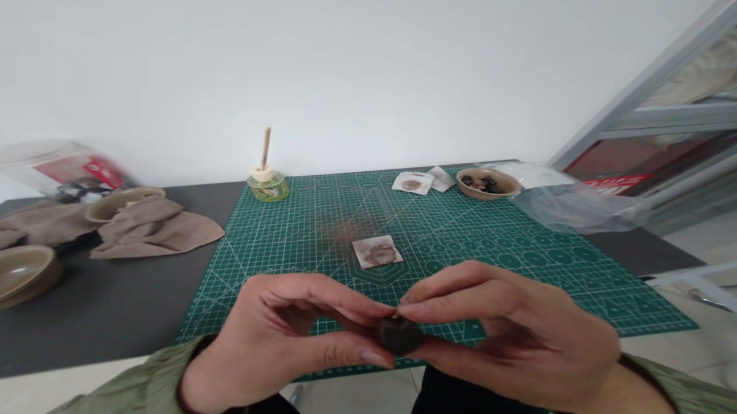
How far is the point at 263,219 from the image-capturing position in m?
0.36

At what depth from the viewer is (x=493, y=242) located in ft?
1.15

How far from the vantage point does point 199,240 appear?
30.9 cm

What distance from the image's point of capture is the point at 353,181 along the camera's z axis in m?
0.47

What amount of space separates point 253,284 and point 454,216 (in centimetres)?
35.7

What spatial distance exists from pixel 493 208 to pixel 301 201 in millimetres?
377

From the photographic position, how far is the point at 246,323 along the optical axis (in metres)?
0.12

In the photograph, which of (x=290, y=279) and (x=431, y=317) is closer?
(x=431, y=317)

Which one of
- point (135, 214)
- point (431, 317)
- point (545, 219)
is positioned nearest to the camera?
point (431, 317)

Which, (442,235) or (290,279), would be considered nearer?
(290,279)

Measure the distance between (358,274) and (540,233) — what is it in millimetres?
322

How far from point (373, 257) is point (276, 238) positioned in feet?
0.54

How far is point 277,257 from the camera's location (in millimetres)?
297

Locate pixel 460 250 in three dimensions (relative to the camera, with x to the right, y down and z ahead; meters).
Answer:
(0.140, 0.091, 0.332)

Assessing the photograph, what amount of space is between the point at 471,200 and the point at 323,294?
0.40m

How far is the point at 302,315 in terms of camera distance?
15.5 cm

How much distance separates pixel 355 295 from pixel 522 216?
0.41 m

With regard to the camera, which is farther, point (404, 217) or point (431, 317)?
point (404, 217)

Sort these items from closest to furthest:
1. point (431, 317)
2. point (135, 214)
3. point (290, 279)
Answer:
1. point (431, 317)
2. point (290, 279)
3. point (135, 214)

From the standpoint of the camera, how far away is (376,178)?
1.588ft

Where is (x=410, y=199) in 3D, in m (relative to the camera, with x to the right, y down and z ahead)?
(0.083, -0.020, 0.428)

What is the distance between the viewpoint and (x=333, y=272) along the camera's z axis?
285 millimetres

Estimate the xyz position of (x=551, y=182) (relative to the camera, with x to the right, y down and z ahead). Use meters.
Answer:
(0.348, -0.062, 0.434)
